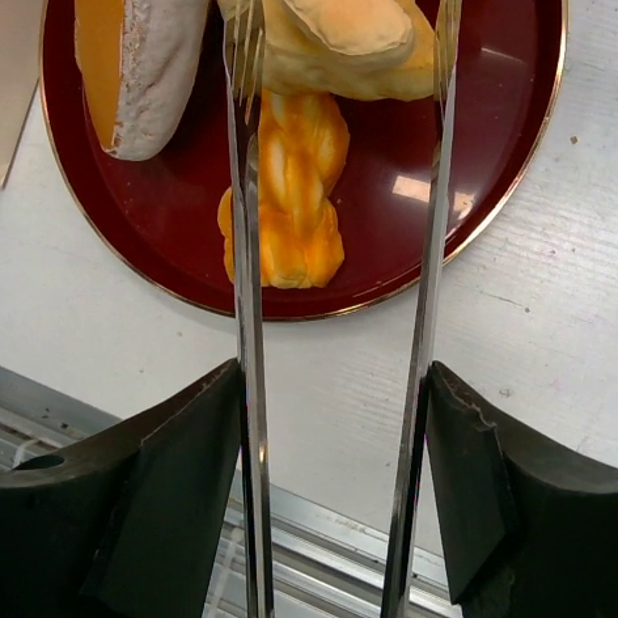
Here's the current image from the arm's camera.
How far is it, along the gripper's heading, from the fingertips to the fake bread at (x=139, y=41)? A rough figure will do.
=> 15 cm
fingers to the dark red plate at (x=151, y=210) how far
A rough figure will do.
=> 23 cm
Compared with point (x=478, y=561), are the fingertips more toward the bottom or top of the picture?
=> top
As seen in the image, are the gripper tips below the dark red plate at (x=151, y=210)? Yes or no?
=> yes
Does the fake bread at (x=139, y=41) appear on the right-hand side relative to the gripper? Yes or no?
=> no
